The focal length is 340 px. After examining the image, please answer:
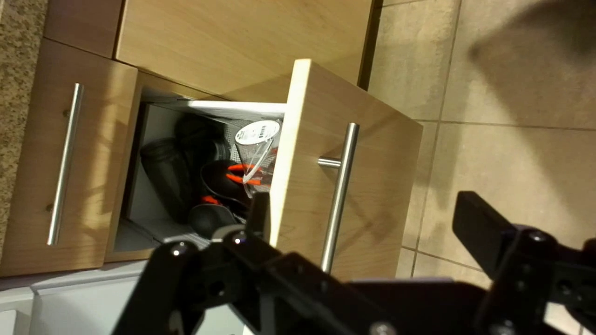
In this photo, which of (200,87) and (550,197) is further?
(550,197)

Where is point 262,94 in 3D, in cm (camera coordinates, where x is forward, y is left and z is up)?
(70.9, 7.8, 15.3)

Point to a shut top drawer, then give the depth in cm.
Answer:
(88, 196), 48.5 cm

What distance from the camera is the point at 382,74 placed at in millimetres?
1093

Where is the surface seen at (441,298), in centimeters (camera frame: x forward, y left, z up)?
(9.0, -3.7, -3.4)

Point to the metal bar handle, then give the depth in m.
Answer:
[340, 196], 0.318 m

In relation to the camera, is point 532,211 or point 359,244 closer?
point 359,244

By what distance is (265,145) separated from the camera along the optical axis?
1.667ft

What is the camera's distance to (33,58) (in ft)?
1.290

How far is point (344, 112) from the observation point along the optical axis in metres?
0.364

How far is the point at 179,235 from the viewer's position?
2.203 ft

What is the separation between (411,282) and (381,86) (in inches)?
41.61

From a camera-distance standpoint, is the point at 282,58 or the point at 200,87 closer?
the point at 200,87

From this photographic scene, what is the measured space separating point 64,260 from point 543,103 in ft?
3.393

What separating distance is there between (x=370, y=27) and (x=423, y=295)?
1.173m

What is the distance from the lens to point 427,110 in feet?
3.335

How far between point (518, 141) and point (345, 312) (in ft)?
3.169

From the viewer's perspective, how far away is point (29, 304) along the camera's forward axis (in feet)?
1.319

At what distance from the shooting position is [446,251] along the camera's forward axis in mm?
949
